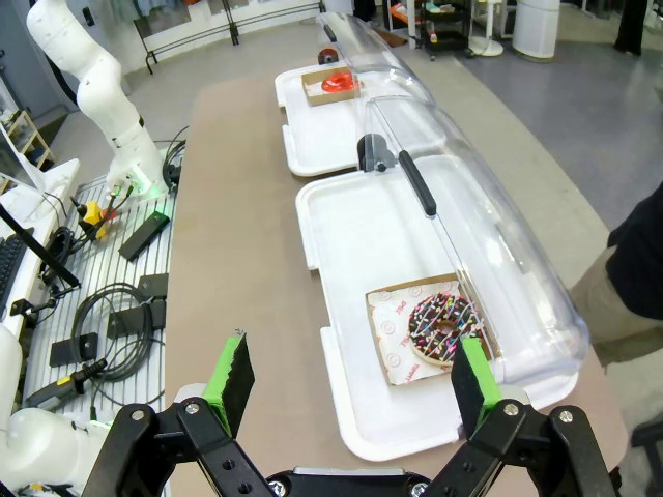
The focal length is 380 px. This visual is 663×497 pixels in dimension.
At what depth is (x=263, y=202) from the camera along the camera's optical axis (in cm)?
67.3

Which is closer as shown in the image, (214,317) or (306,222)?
(214,317)

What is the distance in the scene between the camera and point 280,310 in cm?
53.4

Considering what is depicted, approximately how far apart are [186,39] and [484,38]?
2.72 meters

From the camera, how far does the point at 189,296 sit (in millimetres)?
572

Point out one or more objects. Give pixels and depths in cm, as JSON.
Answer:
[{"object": "red-glazed donut", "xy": [337, 82], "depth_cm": 84.5}]

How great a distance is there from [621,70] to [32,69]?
5.64 meters

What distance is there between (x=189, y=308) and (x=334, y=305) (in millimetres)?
231

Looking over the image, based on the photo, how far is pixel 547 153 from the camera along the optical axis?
191.0 cm

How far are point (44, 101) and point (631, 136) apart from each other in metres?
5.09

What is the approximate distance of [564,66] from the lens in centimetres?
256.0

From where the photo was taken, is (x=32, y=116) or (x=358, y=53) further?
(x=32, y=116)

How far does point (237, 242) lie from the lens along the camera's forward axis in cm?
62.5

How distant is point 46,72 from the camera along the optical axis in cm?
254.6

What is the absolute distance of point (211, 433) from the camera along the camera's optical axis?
91 mm

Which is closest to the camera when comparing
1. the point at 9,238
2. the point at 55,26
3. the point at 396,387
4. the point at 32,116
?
the point at 396,387

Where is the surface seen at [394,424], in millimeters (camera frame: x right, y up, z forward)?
(72, -196, 408)

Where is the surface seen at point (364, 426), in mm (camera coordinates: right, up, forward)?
(37, -198, 410)
